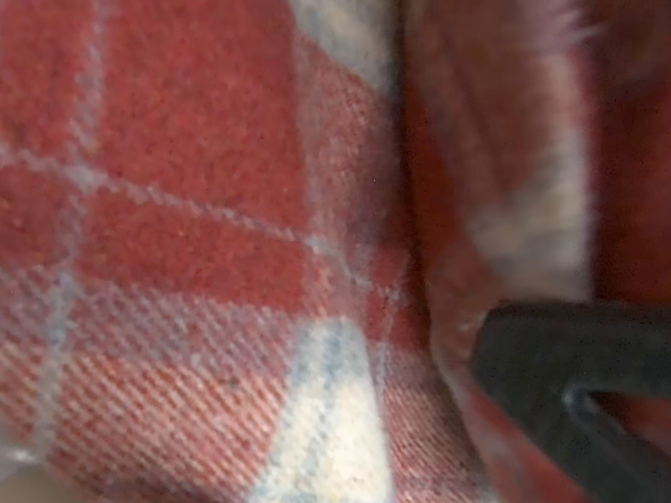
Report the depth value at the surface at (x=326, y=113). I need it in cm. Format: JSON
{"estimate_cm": 9.5}
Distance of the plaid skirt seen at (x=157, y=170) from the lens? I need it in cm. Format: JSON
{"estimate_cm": 6.4}
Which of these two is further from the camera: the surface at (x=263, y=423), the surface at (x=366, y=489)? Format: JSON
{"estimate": "surface at (x=366, y=489)"}
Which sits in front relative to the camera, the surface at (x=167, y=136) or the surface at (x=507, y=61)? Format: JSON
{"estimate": "surface at (x=167, y=136)"}
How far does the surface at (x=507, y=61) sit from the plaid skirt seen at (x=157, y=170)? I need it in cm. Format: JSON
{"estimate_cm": 6.1}
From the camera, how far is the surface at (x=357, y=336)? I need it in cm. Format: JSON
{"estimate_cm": 10.6}
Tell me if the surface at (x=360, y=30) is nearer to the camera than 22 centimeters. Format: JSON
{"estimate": true}
